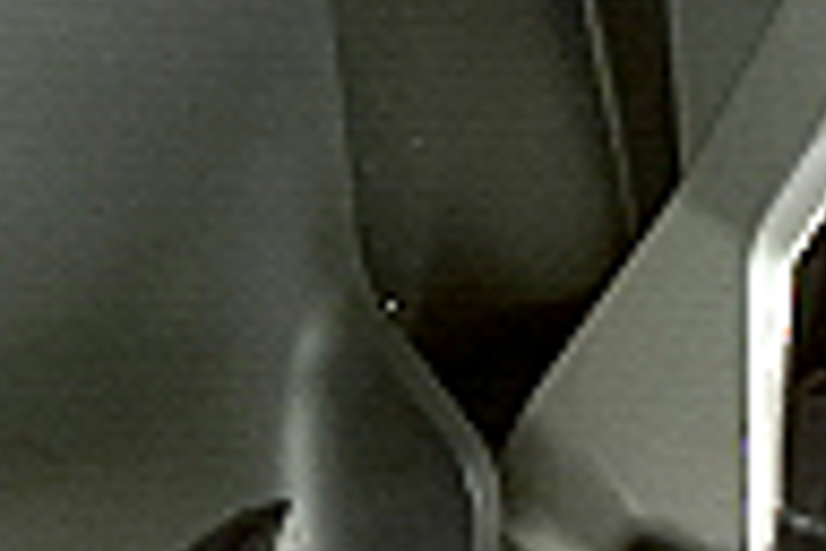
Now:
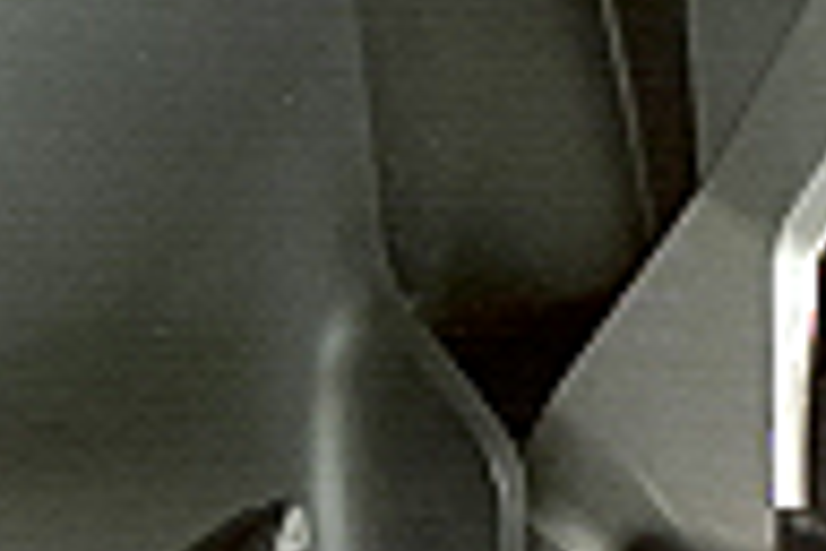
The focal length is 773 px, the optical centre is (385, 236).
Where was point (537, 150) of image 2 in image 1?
[518, 151]
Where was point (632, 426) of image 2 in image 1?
[610, 428]
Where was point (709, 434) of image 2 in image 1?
[687, 436]
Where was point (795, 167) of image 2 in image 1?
[771, 169]
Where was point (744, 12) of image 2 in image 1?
[725, 12]
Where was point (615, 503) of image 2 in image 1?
[590, 513]
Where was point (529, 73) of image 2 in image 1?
[509, 73]
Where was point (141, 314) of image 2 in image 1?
[109, 319]
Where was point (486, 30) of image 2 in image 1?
[465, 30]
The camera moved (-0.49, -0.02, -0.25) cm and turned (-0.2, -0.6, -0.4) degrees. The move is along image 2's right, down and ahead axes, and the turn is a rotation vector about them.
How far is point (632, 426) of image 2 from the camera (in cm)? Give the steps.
In image 1: (610, 428)
Lens distortion: small
Without the rotation = (610, 428) rotated by (0.2, 0.6, 0.4) degrees = (617, 427)
Parallax in x = 617 - 632 = -15 px
Pixels from centre = 617 - 385 = 232 px
Depth = (focal length * move right - pixels from centre * move ahead) / parallax = (773 * (-0.49) - 232 * (-0.25)) / (-15) = (-378.77 - (-58)) / (-15) = -320.77 / (-15) = 21.4 cm
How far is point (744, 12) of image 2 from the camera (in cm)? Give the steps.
In image 1: (725, 12)
Lens distortion: small
Without the rotation = (725, 12) rotated by (0.2, 0.6, 0.4) degrees = (737, 10)
Parallax in x = 737 - 744 = -7 px, too small to triangulate
Depth ~ 38.0 cm
